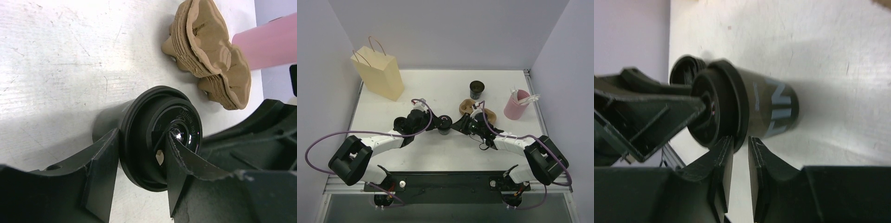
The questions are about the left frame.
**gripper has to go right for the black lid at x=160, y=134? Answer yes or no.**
yes

